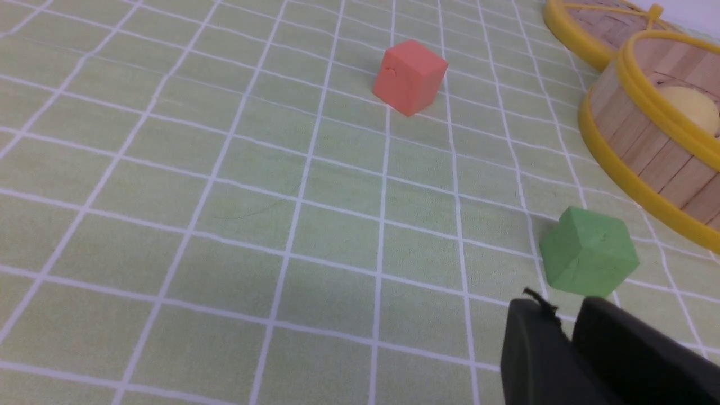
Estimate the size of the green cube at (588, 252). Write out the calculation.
True size ≈ 4.8 cm
Edge pixels: (577, 294), (600, 213)
Size in pixels = sqrt((600 - 577)^2 + (294 - 213)^2) = 84 px
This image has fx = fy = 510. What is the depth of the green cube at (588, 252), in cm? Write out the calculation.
Depth = focal length * true size / size in pixels = 510 * 4.8 / 84 = 29.1 cm
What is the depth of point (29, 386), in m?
0.18
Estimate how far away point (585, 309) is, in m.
0.11
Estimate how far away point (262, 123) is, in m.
0.32
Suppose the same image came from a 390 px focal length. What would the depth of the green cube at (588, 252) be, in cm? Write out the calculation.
Depth = focal length * true size / size in pixels = 390 * 4.8 / 84 = 22.3 cm
